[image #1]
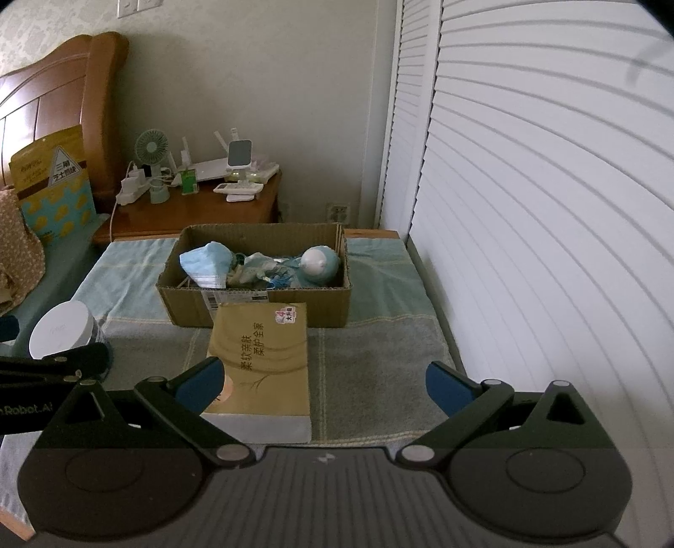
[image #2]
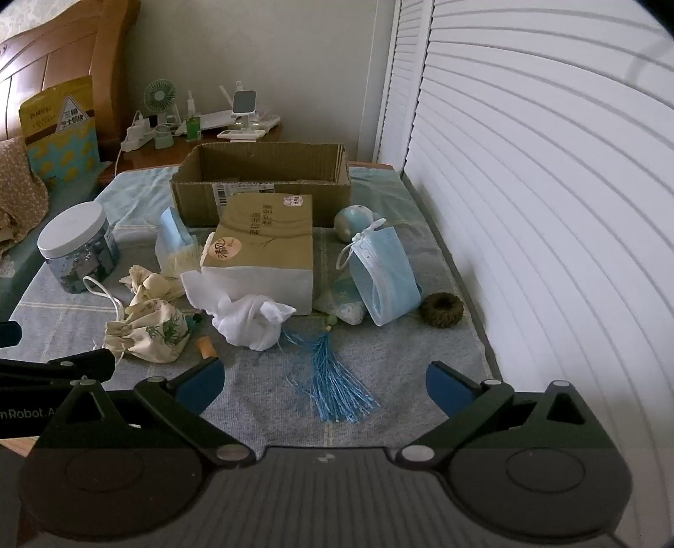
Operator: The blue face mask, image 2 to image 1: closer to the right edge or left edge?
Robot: left edge
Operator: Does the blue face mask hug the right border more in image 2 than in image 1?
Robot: yes
